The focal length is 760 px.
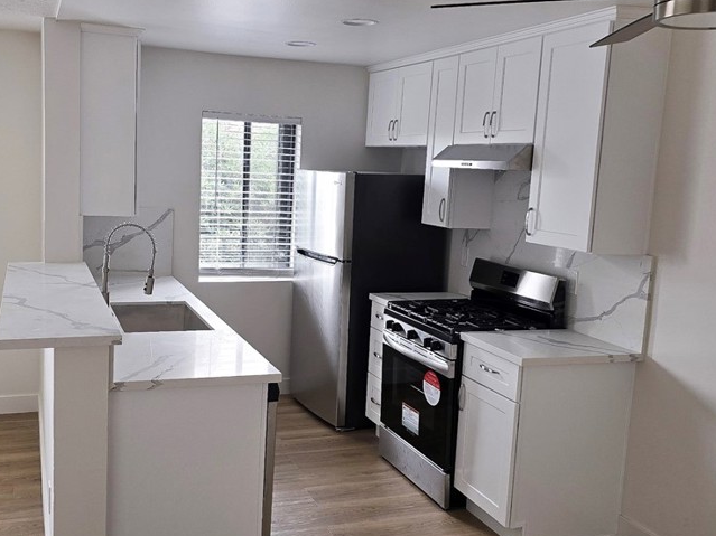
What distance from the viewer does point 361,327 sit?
461 cm

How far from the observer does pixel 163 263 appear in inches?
191

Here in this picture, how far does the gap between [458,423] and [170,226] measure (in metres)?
2.31

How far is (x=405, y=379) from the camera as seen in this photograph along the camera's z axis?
4.06 metres

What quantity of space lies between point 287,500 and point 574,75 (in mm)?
2375

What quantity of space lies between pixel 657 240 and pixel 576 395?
0.76m

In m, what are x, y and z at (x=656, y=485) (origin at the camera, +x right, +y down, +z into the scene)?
(1.29, 0.94, 3.36)

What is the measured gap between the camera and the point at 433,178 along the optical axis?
14.5ft

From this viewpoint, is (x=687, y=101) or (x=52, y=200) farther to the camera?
(x=52, y=200)

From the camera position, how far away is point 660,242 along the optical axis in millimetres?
3351

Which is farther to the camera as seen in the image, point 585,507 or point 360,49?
point 360,49

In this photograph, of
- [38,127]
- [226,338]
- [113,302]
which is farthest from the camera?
[38,127]

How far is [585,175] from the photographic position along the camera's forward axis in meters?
3.32

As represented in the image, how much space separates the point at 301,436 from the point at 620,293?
6.75ft

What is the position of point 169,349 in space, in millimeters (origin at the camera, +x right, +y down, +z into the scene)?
(-729, 317, 2905)

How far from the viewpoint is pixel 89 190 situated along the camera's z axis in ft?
13.0

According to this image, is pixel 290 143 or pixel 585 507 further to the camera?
pixel 290 143

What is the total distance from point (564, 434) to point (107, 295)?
2191mm

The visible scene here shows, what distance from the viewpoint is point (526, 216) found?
12.7 feet

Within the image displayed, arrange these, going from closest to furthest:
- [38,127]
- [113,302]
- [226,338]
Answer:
1. [226,338]
2. [113,302]
3. [38,127]

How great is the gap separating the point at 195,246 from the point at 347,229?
110cm

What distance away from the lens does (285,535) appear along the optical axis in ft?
11.0

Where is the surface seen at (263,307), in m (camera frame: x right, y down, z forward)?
(-0.65, 0.27, 5.21)
